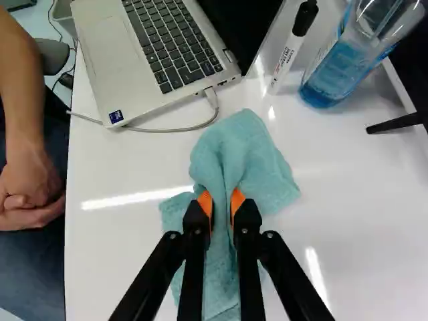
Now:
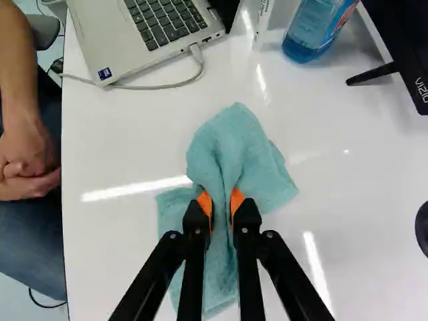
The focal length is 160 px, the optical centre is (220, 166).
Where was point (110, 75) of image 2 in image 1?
[122, 118]
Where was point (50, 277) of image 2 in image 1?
[48, 312]
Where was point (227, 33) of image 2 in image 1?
[242, 75]
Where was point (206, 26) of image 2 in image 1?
[222, 69]
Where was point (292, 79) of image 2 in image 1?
[309, 126]
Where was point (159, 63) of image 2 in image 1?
[172, 105]
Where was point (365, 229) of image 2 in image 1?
[388, 293]
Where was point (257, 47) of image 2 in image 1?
[273, 92]
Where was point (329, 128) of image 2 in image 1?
[349, 179]
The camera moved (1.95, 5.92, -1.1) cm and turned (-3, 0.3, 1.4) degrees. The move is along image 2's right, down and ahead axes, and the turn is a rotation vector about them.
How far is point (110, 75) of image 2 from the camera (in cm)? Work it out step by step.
Same point in image 1: (122, 118)
Lens distortion: small
Corrected for the turn = (122, 118) rotated by (3, -0.3, -1.4) degrees = (118, 111)
Disparity in y = 111 - 75 = 36 px
Pixels from centre = 111 - 166 = -55 px
Depth = (focal length × move down - pixels from centre × move ahead) / disparity = (160 × 5.92 - (-55) × (-1.1)) / 36 = (947.2 - 60.5) / 36 = 886.7 / 36 = 24.6 cm
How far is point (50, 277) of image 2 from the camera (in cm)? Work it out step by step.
Same point in image 1: (48, 312)
Lens distortion: too large to triangulate
Depth ≈ 35.5 cm
